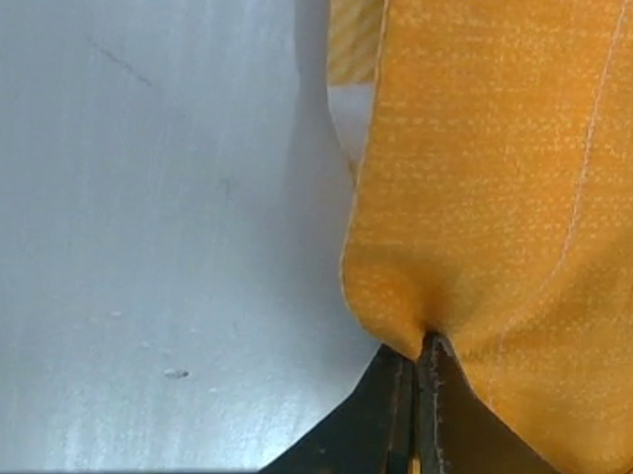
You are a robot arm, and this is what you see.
Prompt: What's the distance to the point at x=369, y=353 from the camera position?
A) 45.6cm B) 14.4cm C) 8.1cm D) 25.7cm
Response: B

Prompt: What's the distance to the point at x=43, y=108 from the camera position?
A) 10.8cm B) 18.5cm
Response: A

Prompt: What's the distance to the point at x=188, y=371 from the camera position?
A) 38.2cm B) 13.7cm C) 22.9cm
Response: B

Prompt: What's the distance to the point at x=290, y=201 from the camera position?
A) 17.7cm B) 25.2cm C) 12.4cm
Response: C

Prompt: What's the distance to the point at x=580, y=86 from the camera position?
A) 12.3cm B) 18.5cm C) 5.5cm D) 8.2cm
Response: A

Prompt: What's the distance to the point at x=424, y=68 from the camera position?
A) 11.4cm B) 7.2cm
Response: A

Prompt: how far away is the point at x=489, y=34 from the camera in this shot
A) 11.4cm B) 22.4cm
Response: A

Prompt: From the point at x=369, y=353, how far is the point at x=489, y=34?
A) 6.7cm B) 4.6cm
Response: A

